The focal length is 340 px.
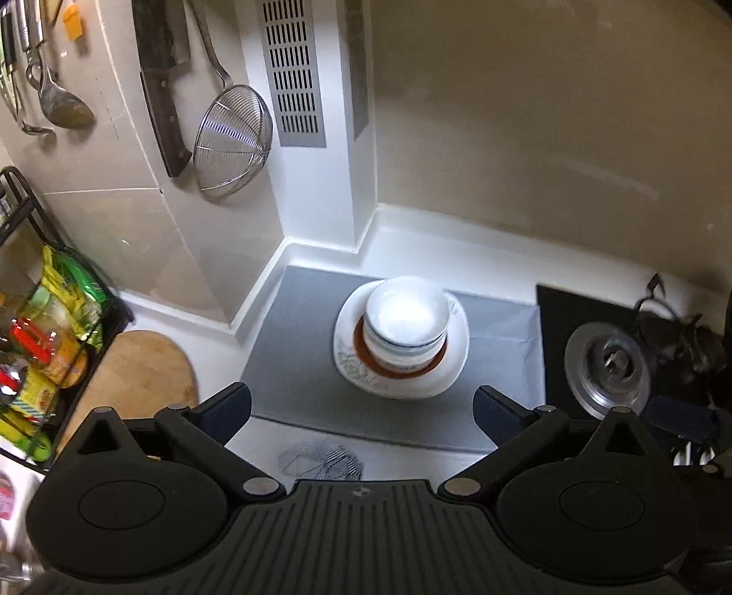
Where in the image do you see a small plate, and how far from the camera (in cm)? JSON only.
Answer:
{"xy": [361, 355], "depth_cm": 52.4}

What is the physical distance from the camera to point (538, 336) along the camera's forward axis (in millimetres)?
557

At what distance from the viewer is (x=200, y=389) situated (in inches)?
20.73

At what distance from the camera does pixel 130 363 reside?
54.1 centimetres

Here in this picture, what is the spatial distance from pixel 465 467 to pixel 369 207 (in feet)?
1.652

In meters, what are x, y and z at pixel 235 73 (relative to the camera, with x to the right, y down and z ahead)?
(-0.180, -0.331, 0.379)

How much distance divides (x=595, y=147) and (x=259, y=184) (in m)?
0.598

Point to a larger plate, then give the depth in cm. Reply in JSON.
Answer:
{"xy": [450, 371], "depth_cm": 50.5}

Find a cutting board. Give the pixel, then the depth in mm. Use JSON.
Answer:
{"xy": [137, 371], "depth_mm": 530}

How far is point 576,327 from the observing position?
56.6 cm

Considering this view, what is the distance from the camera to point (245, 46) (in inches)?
14.35

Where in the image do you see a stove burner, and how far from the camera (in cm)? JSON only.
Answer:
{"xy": [605, 366], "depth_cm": 47.8}

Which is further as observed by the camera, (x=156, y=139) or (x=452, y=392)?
(x=452, y=392)

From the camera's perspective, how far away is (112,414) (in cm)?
8.1

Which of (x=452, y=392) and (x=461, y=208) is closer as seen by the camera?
(x=452, y=392)

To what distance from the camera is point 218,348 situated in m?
0.572

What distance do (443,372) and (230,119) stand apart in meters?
0.458

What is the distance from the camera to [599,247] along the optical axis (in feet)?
2.023

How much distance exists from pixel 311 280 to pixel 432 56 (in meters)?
0.466

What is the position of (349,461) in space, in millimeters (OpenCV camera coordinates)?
(-18, 217, 449)

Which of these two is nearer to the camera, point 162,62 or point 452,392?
point 162,62

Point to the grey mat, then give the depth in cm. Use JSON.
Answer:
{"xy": [293, 366], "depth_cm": 54.5}
